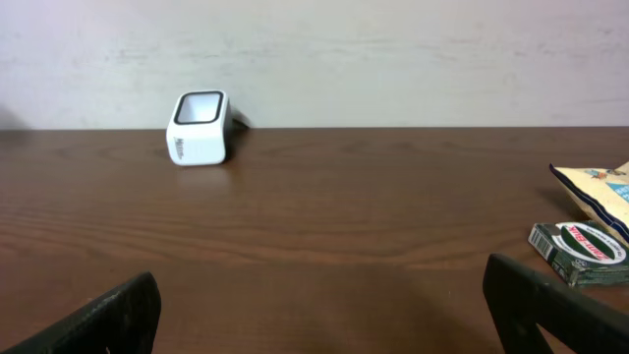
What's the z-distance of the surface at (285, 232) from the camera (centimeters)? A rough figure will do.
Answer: 37 centimeters
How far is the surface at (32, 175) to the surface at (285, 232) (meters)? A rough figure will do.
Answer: 0.45 meters
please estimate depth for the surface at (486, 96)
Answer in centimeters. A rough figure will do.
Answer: 56 centimeters
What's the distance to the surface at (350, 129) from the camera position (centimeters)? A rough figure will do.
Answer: 61 centimeters
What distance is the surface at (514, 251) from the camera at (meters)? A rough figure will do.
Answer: 0.33 meters
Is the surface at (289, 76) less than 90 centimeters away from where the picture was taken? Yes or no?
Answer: yes
